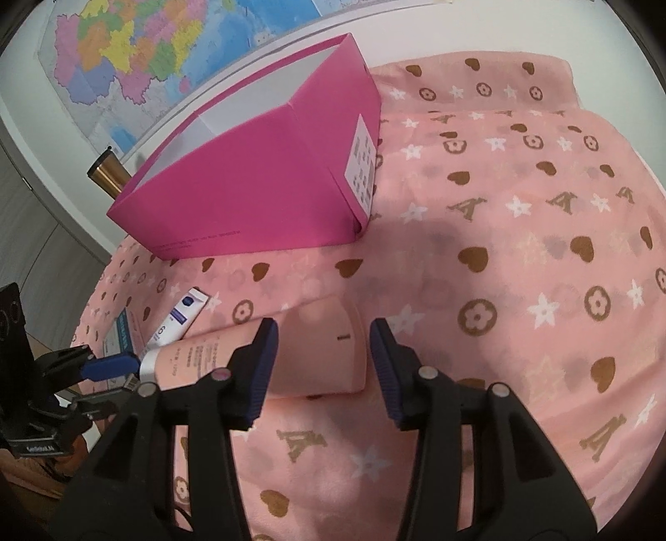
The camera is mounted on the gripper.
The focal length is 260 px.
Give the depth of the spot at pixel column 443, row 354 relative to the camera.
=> 4.2 in
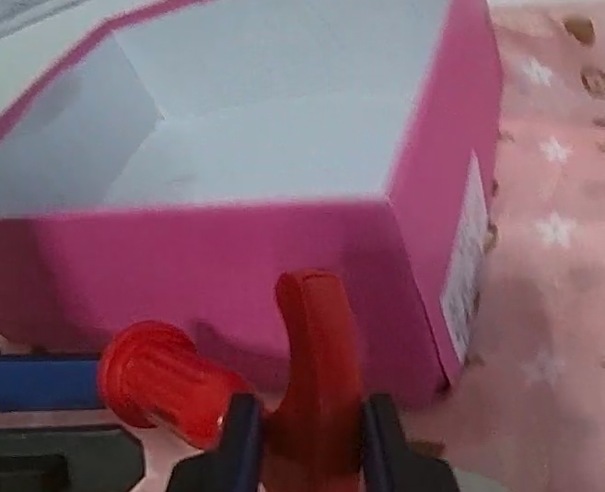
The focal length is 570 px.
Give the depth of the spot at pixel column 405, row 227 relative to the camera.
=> 5.8 in
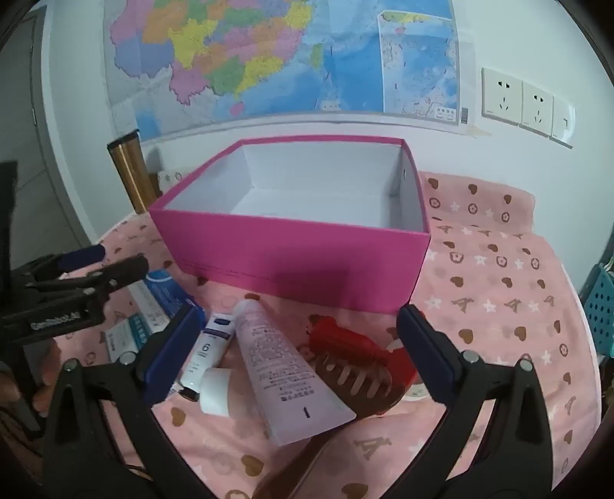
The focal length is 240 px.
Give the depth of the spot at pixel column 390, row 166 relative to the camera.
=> 13.8 in
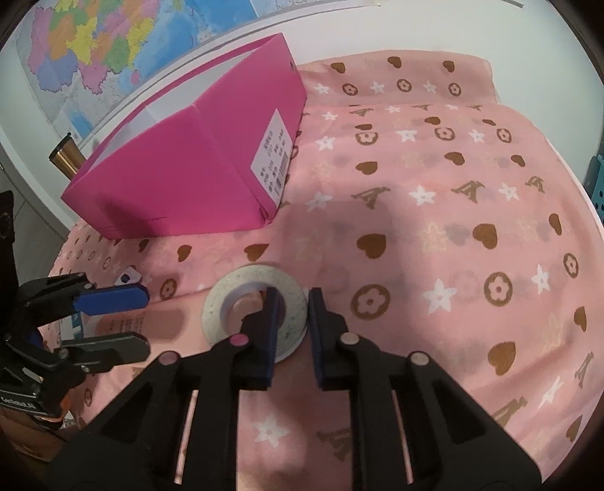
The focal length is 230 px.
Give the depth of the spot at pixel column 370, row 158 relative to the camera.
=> 7.2 in
